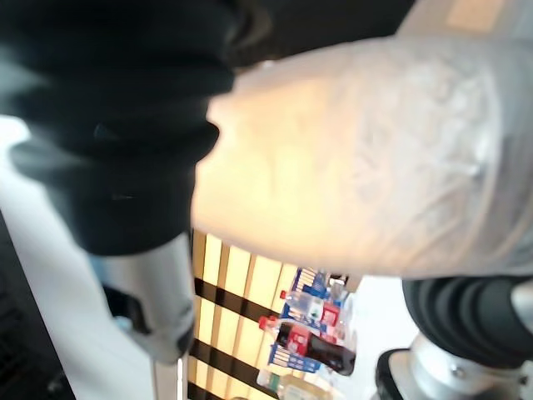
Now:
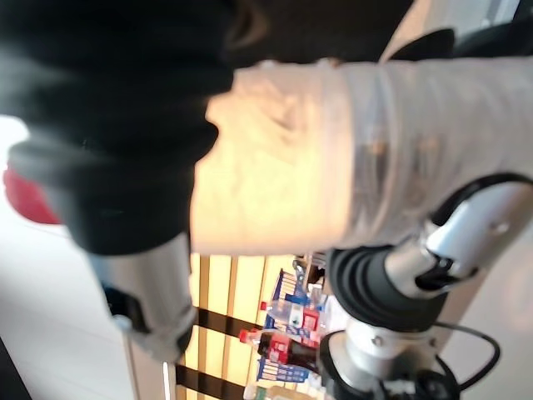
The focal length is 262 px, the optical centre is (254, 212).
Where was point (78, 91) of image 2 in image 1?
on the gripper
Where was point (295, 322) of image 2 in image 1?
[314, 314]
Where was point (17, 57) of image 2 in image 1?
on the gripper
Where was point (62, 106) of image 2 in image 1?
on the gripper
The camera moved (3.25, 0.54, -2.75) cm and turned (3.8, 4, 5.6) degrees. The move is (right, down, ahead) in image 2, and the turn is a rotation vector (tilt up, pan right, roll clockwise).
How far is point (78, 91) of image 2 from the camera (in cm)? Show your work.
Match in image 1: it moves with the camera, so can't triangulate
Depth ≈ 4.5 cm
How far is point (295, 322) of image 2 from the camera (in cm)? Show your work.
Match in image 1: (314, 314)
Lens distortion: small
Corrected for the turn = (314, 314) rotated by (-3.8, -4, -5.6) degrees = (307, 327)
Parallax in x = 307 − 295 = 12 px
Pixels from centre = 307 − 254 = 53 px
Depth = (focal length × move right − pixels from centre × move ahead) / parallax = (262 × 3.25 − 53 × (-2.75)) / 12 = (851.5 − (-145.75)) / 12 = 997.25 / 12 = 83.1 cm
